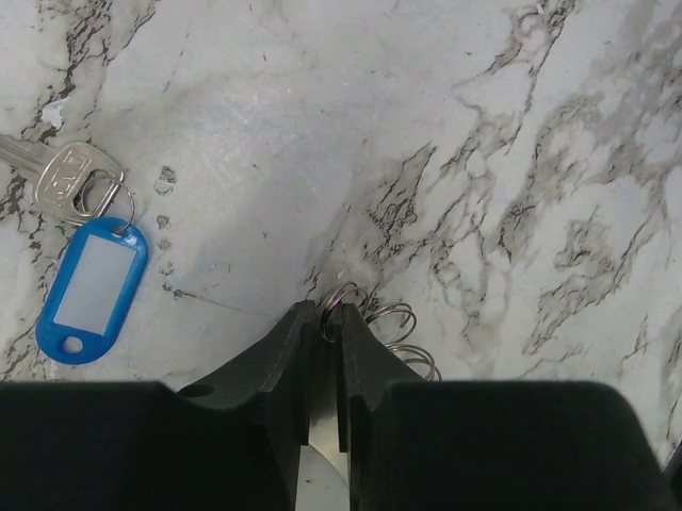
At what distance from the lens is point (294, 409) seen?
3.77 inches

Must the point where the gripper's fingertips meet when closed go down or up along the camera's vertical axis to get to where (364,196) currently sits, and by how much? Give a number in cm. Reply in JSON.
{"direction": "up", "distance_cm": 4.3}

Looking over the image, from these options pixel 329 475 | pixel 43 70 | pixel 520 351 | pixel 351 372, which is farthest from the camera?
pixel 520 351

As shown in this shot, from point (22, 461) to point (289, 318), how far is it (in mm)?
95

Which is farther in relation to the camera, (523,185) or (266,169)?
(523,185)

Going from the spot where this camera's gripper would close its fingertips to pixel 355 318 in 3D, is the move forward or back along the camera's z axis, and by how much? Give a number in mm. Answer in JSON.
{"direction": "back", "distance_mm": 24}

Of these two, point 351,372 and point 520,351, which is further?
point 520,351

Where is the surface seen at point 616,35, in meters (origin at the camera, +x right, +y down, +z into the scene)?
(0.125, -0.103, 0.189)

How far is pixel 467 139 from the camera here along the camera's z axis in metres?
0.170

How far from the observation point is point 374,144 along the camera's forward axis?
0.158 metres

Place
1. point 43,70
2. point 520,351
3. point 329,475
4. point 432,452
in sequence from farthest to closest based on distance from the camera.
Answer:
point 520,351 → point 329,475 → point 43,70 → point 432,452

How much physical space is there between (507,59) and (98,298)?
18.0cm

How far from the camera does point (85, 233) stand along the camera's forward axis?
0.419 ft

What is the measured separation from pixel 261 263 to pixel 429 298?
0.069m

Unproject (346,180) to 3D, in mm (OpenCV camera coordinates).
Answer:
(1, -30, 156)

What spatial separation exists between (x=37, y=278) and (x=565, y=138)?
21.0cm

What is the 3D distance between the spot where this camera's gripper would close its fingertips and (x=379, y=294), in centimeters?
2.5

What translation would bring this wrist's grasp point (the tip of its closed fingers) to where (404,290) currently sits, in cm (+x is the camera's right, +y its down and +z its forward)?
(3.0, -0.7, 1.7)

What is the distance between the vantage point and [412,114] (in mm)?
162

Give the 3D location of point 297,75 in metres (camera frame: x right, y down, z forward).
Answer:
(-0.017, -0.066, 0.148)

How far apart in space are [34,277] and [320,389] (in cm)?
10.4

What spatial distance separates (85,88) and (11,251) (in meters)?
0.055

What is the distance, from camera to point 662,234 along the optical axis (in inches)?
8.10

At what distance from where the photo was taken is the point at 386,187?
16.1 centimetres

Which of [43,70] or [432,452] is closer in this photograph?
[432,452]

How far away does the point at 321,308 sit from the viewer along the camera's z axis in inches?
6.17

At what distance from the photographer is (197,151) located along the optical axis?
5.52 inches
